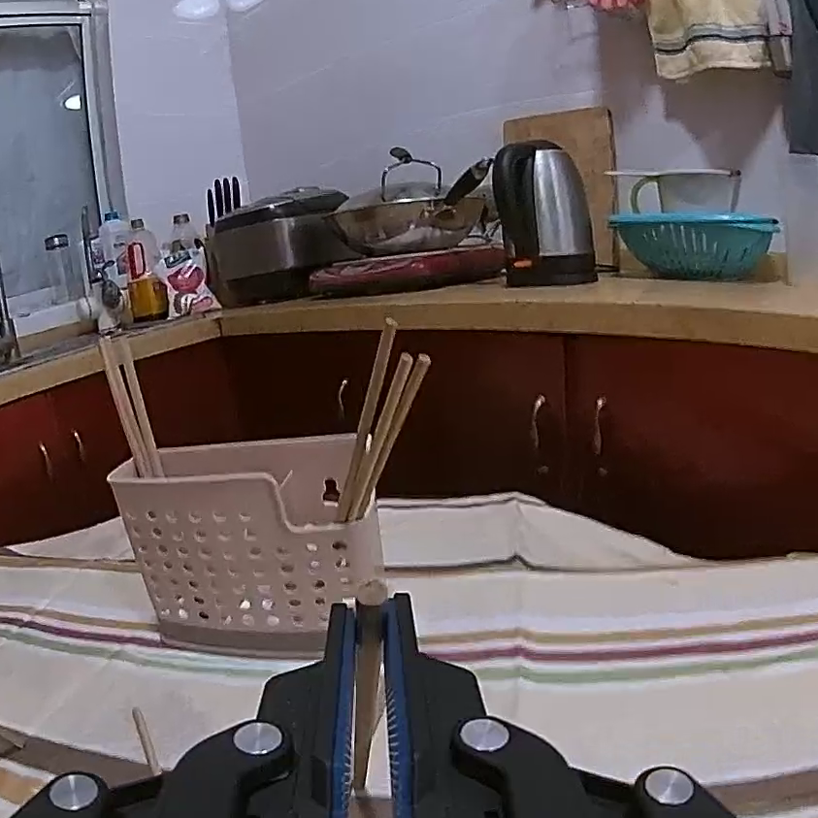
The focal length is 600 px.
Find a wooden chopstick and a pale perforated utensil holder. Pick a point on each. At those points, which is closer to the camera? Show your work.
Wooden chopstick: at (389, 428), depth ~ 32.4 cm
Pale perforated utensil holder: at (244, 551), depth ~ 39.2 cm
Depths: 32.4 < 39.2
Closer to the camera: wooden chopstick
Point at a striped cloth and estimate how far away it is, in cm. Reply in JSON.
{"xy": [788, 682], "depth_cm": 29.9}
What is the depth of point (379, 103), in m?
1.345
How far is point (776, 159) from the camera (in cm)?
80.2
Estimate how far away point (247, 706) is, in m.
0.375
